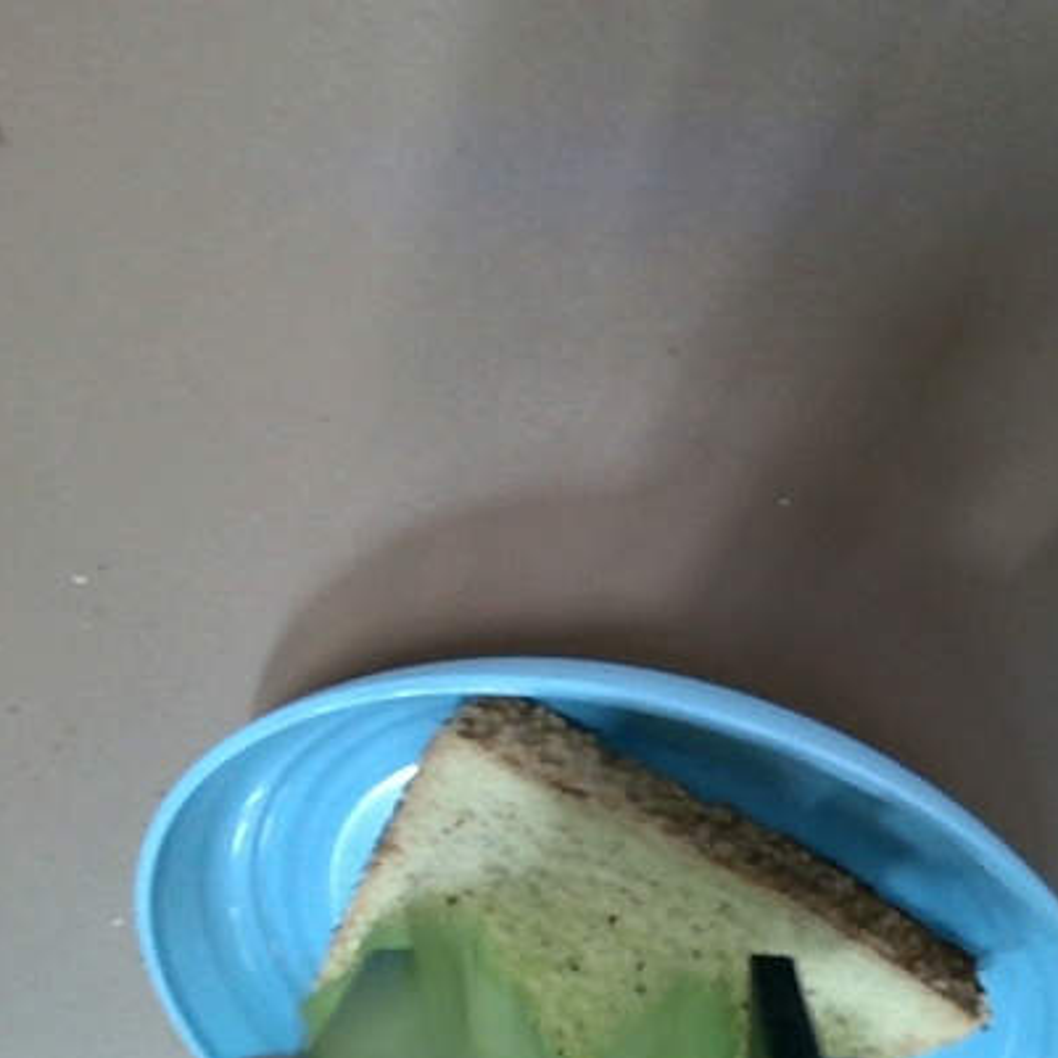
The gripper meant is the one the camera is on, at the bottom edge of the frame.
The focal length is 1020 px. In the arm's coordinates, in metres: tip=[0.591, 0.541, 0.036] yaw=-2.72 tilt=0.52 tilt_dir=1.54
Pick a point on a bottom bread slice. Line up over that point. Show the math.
Bottom bread slice: pixel (650, 911)
Going straight down, the gripper lands at: (621, 905)
Error right in the picture ≈ 0.005 m
Error up in the picture ≈ -0.001 m
Picture right, in the arm's axes = (cos(yaw), sin(yaw)) = (cos(-2.72), sin(-2.72)) = (-0.912, -0.409)
Picture up, in the arm's axes = (-sin(yaw), cos(yaw)) = (0.409, -0.912)
Move = error right * picture right + error up * picture up = 0.005 * (-0.912, -0.409) + (-0.001) * (0.409, -0.912) = (-0.005, -0.001) m
New position = tip + move = (0.591, 0.541) + (-0.005, -0.001) = (0.586, 0.540) m
Length of the move = sqrt((-0.005)^2 + (-0.001)^2) = 0.005 m
Lined up before the move (within 0.02 m)? 0.005 < 0.02, so yes
